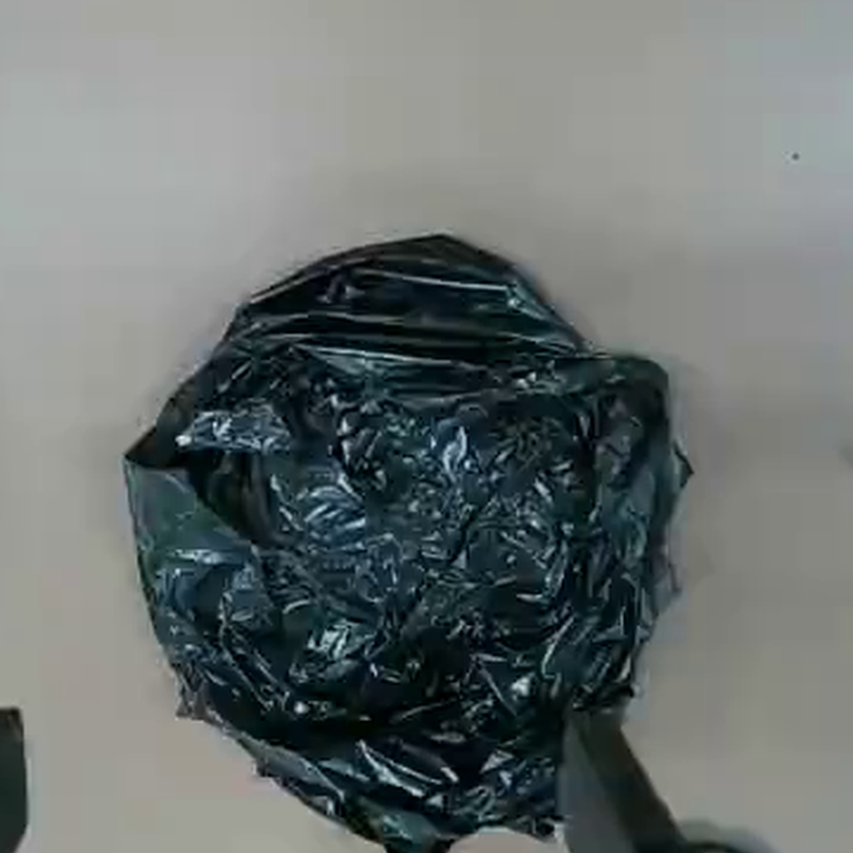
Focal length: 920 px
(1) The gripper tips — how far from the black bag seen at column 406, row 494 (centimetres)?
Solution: 41.5
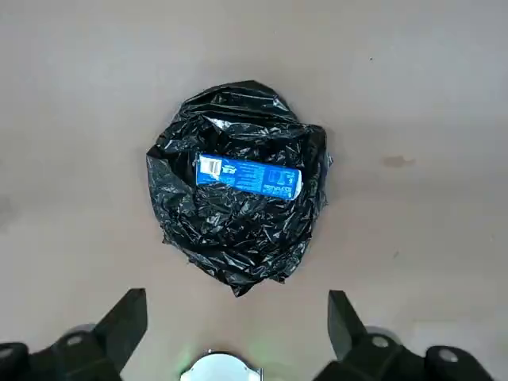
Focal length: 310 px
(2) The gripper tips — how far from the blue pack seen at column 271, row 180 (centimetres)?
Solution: 39.0
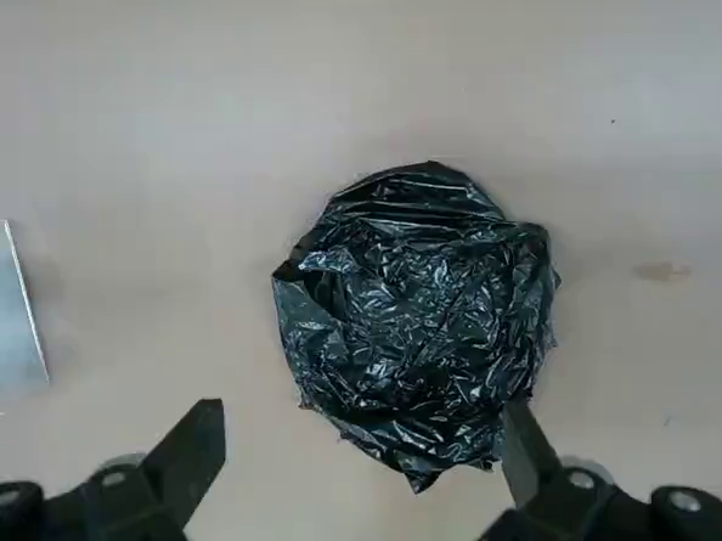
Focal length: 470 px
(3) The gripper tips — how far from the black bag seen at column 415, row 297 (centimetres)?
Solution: 41.9
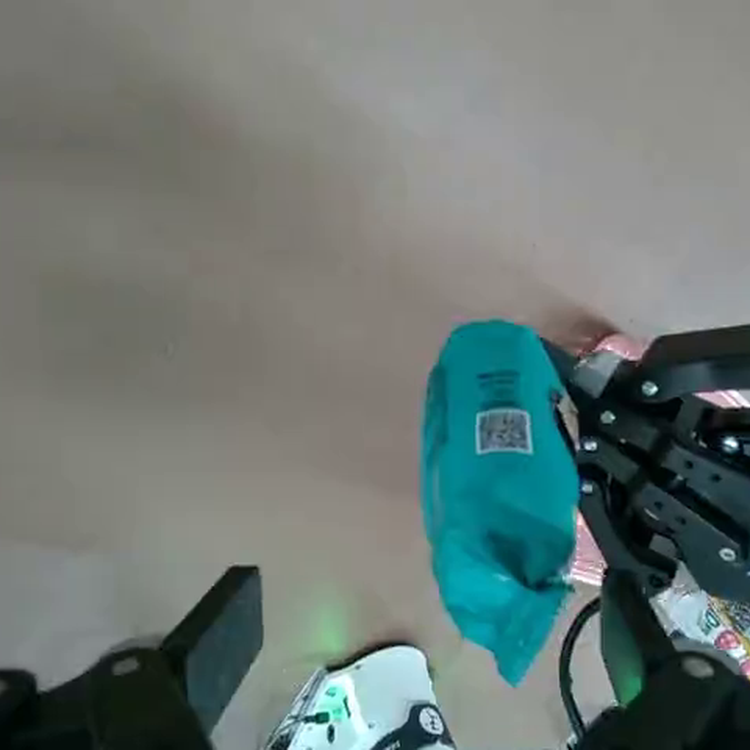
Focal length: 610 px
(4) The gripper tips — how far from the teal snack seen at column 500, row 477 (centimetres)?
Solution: 3.1
